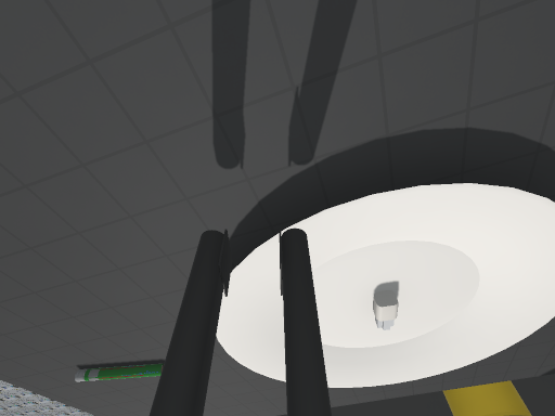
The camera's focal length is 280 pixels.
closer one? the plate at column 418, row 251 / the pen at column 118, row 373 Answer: The plate
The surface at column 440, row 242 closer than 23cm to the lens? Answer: Yes
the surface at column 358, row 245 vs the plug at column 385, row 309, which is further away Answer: The plug at column 385, row 309
